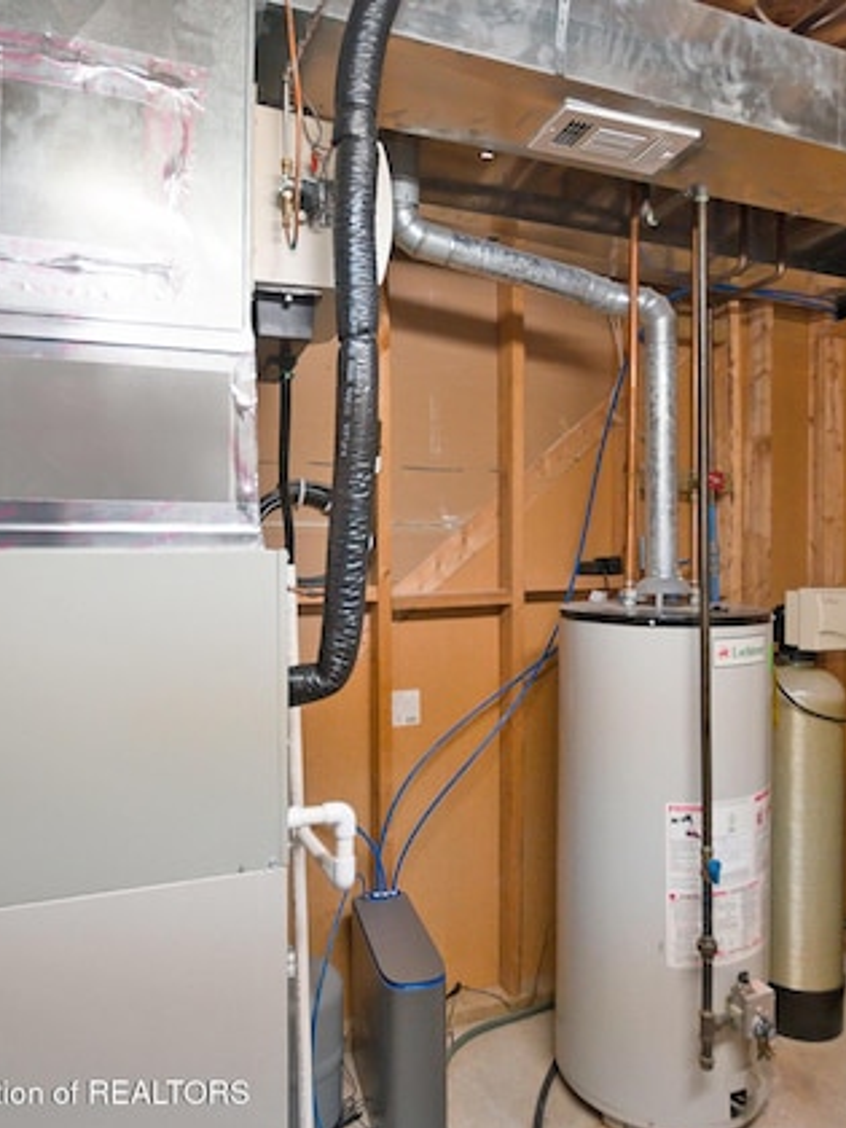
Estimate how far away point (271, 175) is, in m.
1.20
